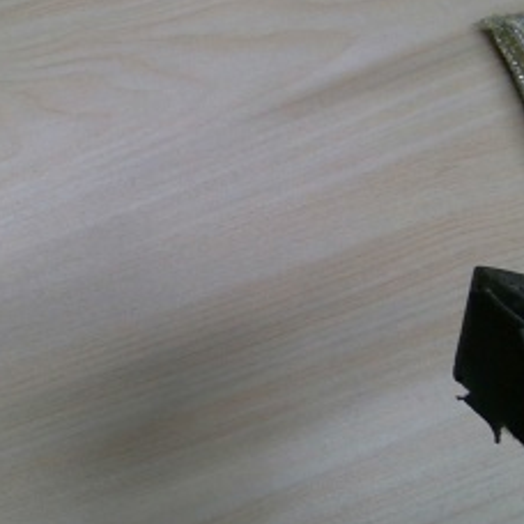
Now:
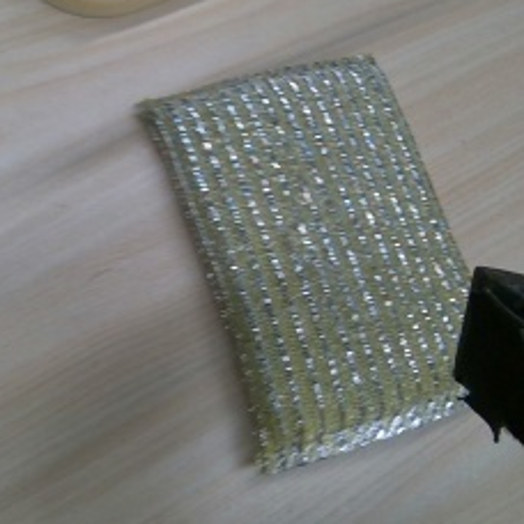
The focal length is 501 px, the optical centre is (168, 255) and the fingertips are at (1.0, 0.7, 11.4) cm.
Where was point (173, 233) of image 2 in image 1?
[517, 140]
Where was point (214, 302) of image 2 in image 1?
out of view
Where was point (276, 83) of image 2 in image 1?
out of view
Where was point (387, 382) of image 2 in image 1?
out of view
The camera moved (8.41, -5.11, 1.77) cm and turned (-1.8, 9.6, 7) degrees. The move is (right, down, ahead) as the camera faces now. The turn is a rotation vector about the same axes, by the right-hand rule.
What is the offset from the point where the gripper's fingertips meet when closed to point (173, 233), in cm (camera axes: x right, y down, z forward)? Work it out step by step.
In image 1: (517, 140)
Lens distortion: small
With the camera's turn undone = (517, 140) rotated by (1.8, -9.6, -7) degrees = (391, 101)
Parallax in x = 391 − 173 = 218 px
Pixels from centre = 391 − 168 = 223 px
Depth = (focal length × move right − pixels from centre × move ahead) / parallax = (501 × 8.41 − 223 × 1.77) / 218 = (4213.41 − 394.71) / 218 = 3818.7 / 218 = 17.5 cm
Right of the camera = (x − centre x) × depth / focal length = (173 − 168) × 17.5 / 501 = 0.2 cm
Down from the camera = (y − centre y) × depth / focal length = (233 − 255) × 17.5 / 501 = -0.8 cm
Offset = (right, down, depth) − fingertips = (0.2, -0.8, 17.5) − (1.0, 0.7, 11.4) = (-0.8, -1.5, 6.1) cm
Between the fingers? no
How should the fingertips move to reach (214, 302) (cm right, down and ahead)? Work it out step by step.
In image 1: out of view, so can't triangulate
Depth by eye ≈ 16.8 cm
Right of the camera = (x − centre x) × depth / focal length = (214 − 168) × 16.8 / 501 = 1.5 cm
Down from the camera = (y − centre y) × depth / focal length = (302 − 255) × 16.8 / 501 = 1.6 cm
Offset = (right, down, depth) − fingertips = (1.5, 1.6, 16.8) − (1.0, 0.7, 11.4) = (0.5, 0.9, 5.4) cm
Between the fingers? no
